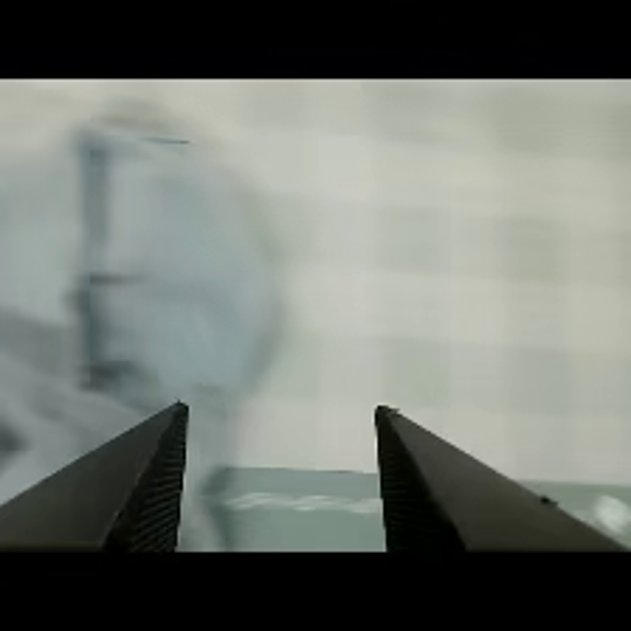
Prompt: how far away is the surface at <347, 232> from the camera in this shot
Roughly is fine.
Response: around 0.40 metres

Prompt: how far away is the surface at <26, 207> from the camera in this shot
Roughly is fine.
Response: around 0.37 metres

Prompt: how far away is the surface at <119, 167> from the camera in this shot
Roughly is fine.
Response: around 0.38 metres

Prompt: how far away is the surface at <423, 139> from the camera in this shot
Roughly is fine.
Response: around 0.41 metres

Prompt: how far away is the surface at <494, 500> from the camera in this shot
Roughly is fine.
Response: around 0.08 metres

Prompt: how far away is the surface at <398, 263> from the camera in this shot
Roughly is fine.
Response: around 0.40 metres

